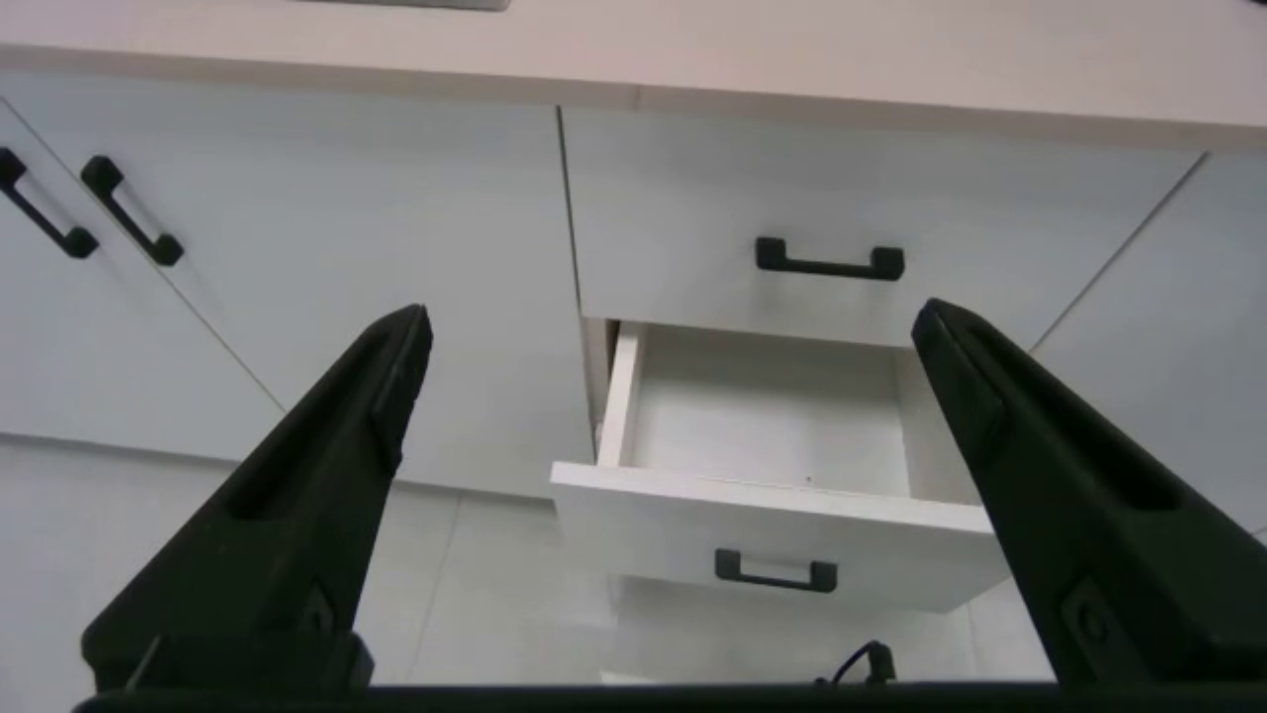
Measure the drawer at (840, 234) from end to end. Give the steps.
Physical span ≈ 34.4 cm
Endpoints: (575, 215), (1110, 254)
Span in pixels = √((1110 − 575)² + (254 − 215)²) = 536 px
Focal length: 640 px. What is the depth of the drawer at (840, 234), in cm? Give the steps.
Distance = focal length × physical span ÷ span in pixels = 640 × 34.4 ÷ 536 = 41.1 cm
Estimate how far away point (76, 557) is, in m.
1.033
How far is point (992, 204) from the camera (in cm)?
38.3
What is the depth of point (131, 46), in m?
0.330
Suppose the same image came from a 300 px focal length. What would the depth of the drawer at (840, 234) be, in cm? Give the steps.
Distance = focal length × physical span ÷ span in pixels = 300 × 34.4 ÷ 536 = 19.3 cm
